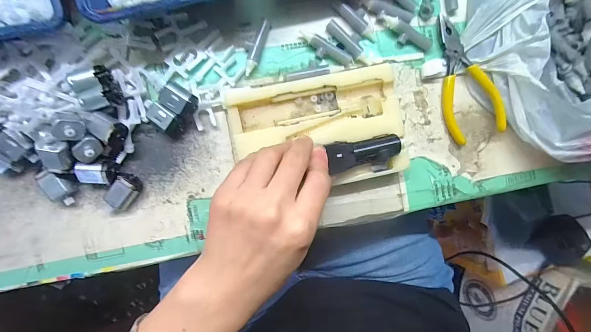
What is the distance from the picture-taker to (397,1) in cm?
26.3

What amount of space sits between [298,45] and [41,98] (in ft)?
0.67

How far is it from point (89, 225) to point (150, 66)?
0.462 ft

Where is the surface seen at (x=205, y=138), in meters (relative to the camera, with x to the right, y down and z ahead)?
(-0.076, -0.024, 0.256)

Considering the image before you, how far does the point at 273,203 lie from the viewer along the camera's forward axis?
17.8 cm

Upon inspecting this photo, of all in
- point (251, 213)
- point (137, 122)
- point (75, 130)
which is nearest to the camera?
point (251, 213)

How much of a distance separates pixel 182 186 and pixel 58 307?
583mm

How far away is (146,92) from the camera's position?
0.804 ft

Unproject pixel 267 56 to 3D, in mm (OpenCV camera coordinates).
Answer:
(-23, -93, 257)

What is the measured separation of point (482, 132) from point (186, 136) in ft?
0.87

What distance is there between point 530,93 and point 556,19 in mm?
71

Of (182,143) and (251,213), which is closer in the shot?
(251,213)

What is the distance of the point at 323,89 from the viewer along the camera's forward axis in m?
0.24

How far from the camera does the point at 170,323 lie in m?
0.19

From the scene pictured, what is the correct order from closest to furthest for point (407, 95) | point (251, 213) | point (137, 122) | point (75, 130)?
1. point (251, 213)
2. point (75, 130)
3. point (137, 122)
4. point (407, 95)

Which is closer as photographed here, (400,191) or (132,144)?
(132,144)

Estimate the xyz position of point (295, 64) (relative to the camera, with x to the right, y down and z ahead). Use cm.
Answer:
(0.0, -8.7, 26.0)

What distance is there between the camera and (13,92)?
22.8 cm

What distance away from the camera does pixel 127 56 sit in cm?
24.7

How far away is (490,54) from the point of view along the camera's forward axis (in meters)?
0.26

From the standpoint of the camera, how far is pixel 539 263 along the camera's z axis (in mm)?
596
